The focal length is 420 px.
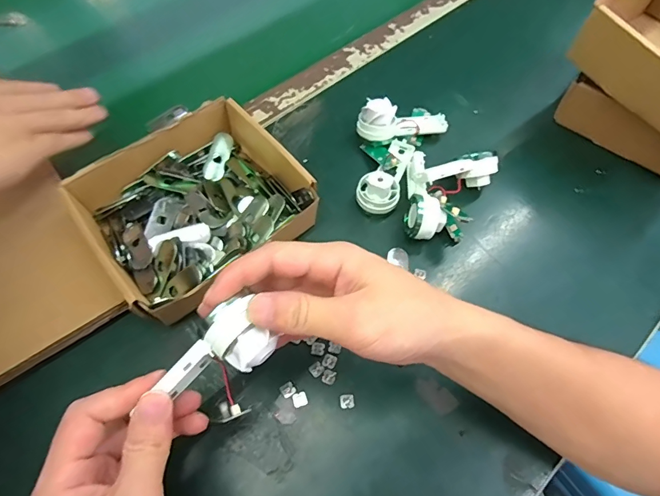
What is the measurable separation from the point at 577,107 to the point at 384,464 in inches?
15.58

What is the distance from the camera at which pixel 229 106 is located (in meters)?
0.392

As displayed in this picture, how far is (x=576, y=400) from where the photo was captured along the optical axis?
0.829 feet

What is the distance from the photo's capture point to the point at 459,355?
0.795ft

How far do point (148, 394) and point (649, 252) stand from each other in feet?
1.432

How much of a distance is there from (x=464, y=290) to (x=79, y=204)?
0.344 metres

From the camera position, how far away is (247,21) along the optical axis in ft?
2.117

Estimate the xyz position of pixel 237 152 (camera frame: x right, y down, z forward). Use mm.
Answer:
(-92, -96, 422)

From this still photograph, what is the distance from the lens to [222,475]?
0.964 ft

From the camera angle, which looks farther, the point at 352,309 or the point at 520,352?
the point at 520,352

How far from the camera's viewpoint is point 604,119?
0.423 m

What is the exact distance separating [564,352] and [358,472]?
6.37 inches

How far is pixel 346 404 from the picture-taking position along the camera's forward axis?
0.316 m

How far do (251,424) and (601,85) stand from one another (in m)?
0.431

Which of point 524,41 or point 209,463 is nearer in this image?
point 209,463

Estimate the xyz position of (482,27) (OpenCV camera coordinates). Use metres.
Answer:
(0.197, -0.284, 0.542)

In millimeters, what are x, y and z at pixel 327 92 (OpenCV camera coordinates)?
(-2, -174, 472)

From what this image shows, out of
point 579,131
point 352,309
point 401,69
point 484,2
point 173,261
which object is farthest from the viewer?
point 484,2

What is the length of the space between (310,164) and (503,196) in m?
0.196

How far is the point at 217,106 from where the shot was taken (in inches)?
15.45

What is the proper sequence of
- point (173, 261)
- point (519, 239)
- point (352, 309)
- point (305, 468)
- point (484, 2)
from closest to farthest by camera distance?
point (352, 309), point (305, 468), point (173, 261), point (519, 239), point (484, 2)

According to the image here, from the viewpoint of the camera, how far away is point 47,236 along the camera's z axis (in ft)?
1.197
